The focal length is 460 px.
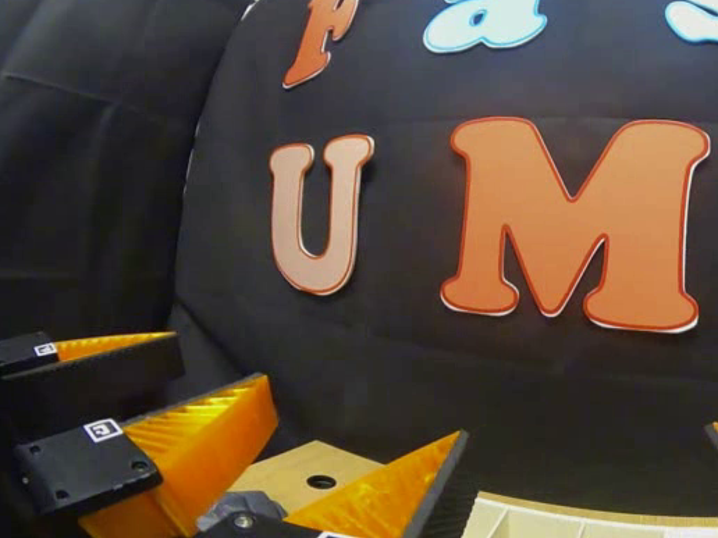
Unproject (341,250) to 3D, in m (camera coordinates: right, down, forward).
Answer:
(-0.030, -0.033, 0.763)

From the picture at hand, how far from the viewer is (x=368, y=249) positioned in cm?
72.3

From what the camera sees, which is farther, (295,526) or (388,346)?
(388,346)

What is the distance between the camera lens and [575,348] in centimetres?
51.6

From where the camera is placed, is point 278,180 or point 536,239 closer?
point 536,239

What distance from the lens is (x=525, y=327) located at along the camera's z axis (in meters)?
0.56

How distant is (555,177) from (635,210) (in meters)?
0.12

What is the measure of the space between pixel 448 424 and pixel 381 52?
717mm

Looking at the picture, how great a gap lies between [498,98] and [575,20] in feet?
0.58

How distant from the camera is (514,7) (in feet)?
1.82

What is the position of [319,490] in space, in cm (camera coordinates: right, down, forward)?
(-11.5, 42.3, 70.4)

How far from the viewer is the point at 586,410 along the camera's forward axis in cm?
51.6

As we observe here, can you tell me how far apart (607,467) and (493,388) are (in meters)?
0.22

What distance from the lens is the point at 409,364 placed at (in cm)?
69.6

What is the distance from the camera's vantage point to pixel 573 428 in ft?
1.74

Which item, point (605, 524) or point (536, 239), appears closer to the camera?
point (605, 524)

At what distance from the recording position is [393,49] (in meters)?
0.70

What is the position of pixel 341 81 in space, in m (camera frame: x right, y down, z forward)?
(-0.062, -0.381, 0.771)

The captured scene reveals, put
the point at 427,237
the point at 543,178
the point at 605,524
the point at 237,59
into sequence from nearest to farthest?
1. the point at 605,524
2. the point at 543,178
3. the point at 427,237
4. the point at 237,59

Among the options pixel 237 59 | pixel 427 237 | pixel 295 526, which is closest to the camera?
pixel 295 526

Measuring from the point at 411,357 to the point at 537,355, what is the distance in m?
0.21

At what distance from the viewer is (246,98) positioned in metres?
0.96

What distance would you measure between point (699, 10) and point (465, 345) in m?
0.65
